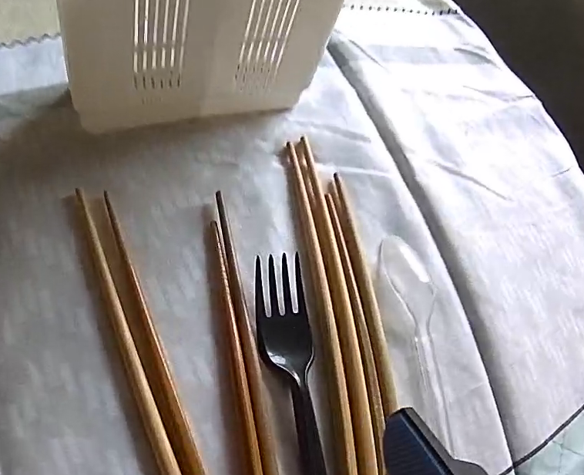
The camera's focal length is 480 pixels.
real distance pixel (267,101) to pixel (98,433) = 19.9 centimeters
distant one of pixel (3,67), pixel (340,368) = pixel (3,67)
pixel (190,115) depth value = 25.5 centimeters
